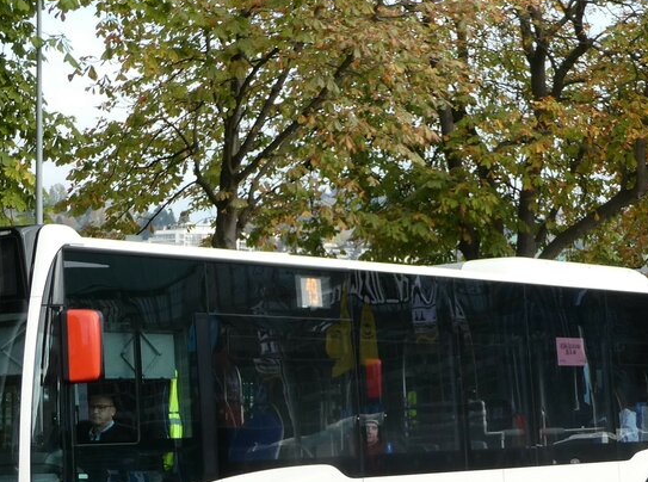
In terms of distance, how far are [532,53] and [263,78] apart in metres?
7.47

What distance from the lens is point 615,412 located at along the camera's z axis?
1677cm

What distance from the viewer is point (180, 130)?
78.9ft

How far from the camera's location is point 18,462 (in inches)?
419

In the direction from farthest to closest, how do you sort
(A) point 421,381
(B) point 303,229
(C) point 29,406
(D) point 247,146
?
(B) point 303,229, (D) point 247,146, (A) point 421,381, (C) point 29,406

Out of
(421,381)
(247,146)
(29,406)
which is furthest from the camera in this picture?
(247,146)

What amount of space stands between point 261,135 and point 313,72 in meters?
3.54

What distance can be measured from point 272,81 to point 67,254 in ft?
38.4

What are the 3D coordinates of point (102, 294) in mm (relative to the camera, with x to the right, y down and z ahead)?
(-1526, 365, 11382)

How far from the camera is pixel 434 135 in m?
22.3

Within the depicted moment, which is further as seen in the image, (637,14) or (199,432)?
(637,14)

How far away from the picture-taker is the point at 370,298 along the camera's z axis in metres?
13.9

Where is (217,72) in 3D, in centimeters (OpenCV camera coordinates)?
(-136, -216, 2109)

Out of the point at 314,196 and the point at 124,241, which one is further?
the point at 314,196

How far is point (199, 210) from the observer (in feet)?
89.2

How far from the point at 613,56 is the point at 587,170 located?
1985mm

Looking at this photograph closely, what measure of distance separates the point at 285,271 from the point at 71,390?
8.75 feet

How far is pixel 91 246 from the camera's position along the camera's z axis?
11.3m

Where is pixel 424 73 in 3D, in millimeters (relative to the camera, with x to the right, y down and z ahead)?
(1292, -2161, 21270)

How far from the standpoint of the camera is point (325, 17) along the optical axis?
20591mm

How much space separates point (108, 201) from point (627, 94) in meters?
8.77

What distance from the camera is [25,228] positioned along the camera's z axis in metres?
11.1

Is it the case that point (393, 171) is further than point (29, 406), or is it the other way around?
point (393, 171)
